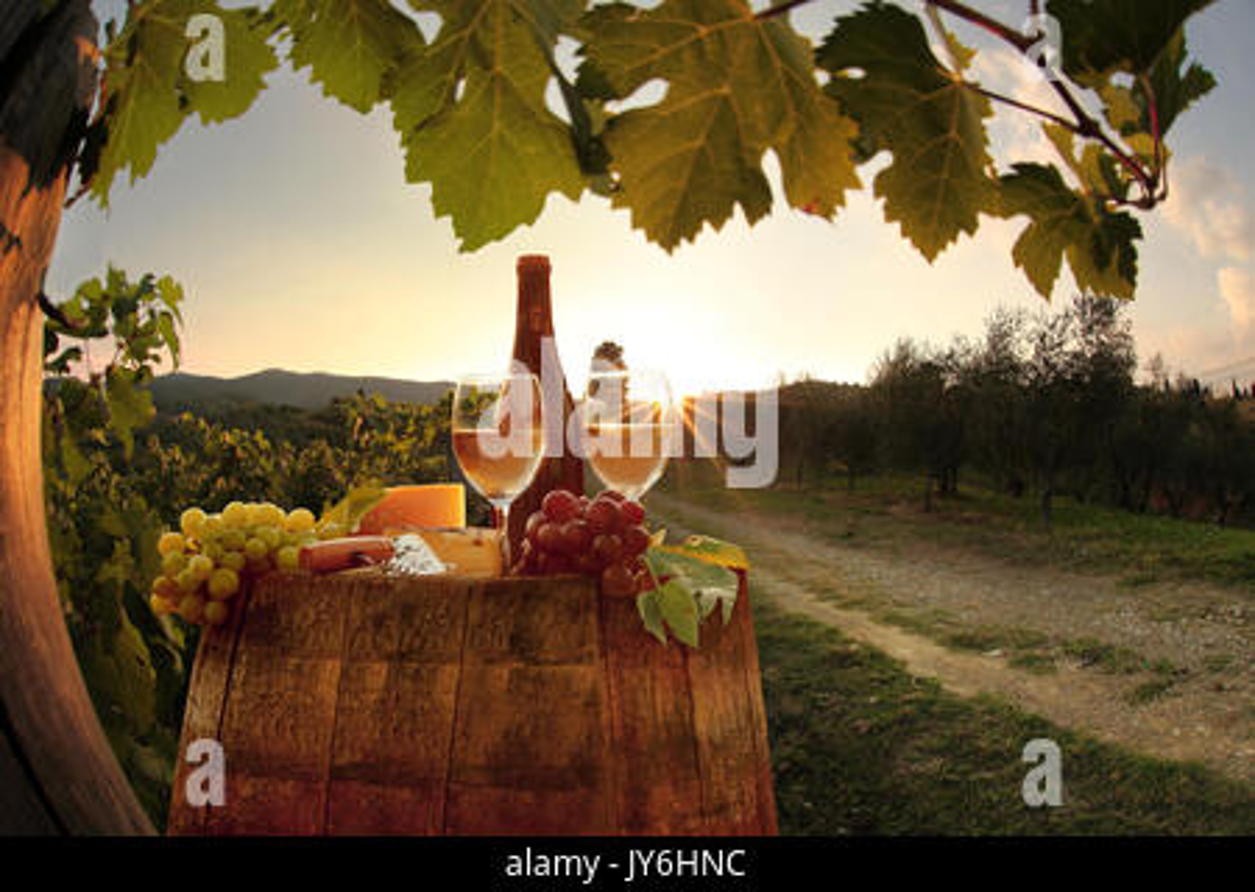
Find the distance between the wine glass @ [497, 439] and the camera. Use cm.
About 121.1 cm.

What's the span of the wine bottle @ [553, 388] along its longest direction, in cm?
About 35.4 cm.

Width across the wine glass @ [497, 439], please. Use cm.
About 9.5 cm.

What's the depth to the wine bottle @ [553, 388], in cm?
About 140.8 cm.

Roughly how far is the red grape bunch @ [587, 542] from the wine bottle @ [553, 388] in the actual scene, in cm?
About 40.9 cm.

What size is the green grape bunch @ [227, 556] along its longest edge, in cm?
About 18.7 cm.

